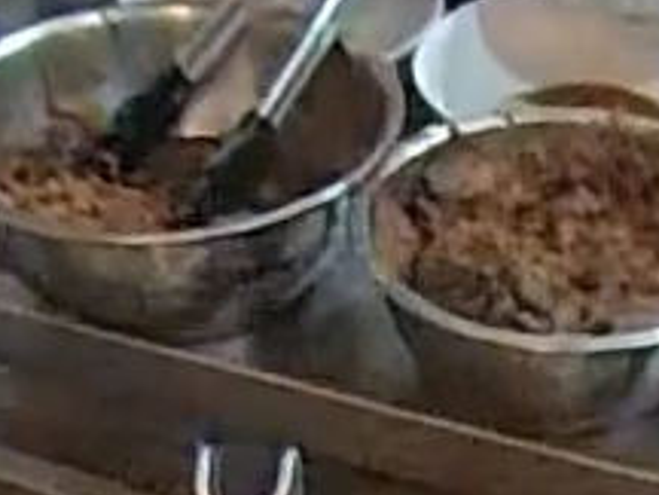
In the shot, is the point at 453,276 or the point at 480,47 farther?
the point at 480,47

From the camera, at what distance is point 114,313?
2.421 feet

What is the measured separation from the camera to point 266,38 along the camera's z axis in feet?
2.690

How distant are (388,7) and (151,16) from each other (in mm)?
161

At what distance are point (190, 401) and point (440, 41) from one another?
235 mm

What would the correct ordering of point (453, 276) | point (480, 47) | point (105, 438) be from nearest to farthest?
point (453, 276) → point (105, 438) → point (480, 47)

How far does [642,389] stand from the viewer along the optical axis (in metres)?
0.657

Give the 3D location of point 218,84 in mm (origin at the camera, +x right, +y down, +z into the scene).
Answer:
(-54, -79, 826)

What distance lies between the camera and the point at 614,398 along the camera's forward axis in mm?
665

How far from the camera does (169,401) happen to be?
0.752 meters

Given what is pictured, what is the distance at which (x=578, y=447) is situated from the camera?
69.2 centimetres

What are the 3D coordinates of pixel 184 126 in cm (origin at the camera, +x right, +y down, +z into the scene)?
(-7.1, -5.9, 83.4)

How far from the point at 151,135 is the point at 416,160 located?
0.520 feet

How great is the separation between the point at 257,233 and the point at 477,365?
0.103 metres

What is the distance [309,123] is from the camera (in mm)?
767

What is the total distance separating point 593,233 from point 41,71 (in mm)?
274

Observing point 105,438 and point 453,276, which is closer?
point 453,276

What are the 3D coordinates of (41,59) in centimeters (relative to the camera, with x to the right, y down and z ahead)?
(-13.5, -8.8, 79.4)

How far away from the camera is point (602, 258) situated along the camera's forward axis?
69.5 centimetres

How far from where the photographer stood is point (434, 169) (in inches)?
29.14

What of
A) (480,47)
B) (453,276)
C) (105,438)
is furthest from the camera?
(480,47)

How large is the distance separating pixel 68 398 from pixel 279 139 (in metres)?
0.149
